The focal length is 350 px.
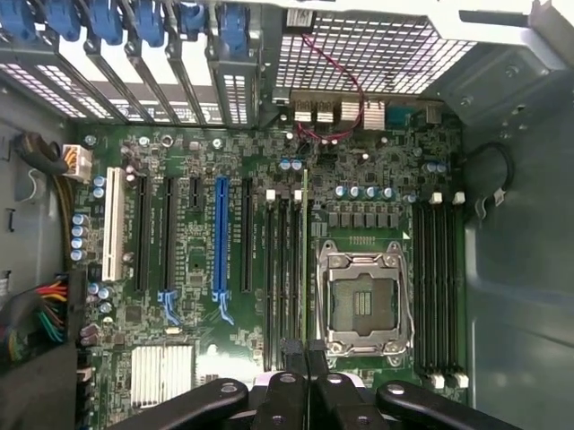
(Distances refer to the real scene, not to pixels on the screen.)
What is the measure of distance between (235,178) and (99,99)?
11.1 cm

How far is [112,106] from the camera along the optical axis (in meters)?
0.25

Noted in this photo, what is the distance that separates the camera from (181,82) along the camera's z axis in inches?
8.31

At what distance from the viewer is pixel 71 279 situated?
254 millimetres

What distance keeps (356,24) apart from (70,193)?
23.7 cm

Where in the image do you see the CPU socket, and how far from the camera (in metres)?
[360,304], 0.289 metres

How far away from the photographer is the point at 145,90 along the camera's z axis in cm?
22.4

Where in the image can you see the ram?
(305, 260)

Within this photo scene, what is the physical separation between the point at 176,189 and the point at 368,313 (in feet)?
0.61

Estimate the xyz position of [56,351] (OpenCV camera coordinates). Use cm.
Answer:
(-14.7, 8.5, 22.3)

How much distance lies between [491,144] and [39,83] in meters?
0.31

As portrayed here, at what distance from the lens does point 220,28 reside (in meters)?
0.18

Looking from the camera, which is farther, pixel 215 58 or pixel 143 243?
pixel 143 243

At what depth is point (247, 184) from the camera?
283mm

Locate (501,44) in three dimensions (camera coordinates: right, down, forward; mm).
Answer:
(107, -87, 173)

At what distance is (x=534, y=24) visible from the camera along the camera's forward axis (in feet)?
0.57

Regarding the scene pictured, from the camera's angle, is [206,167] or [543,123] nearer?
[543,123]

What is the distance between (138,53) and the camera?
0.597 ft

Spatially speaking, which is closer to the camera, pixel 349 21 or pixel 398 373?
pixel 349 21
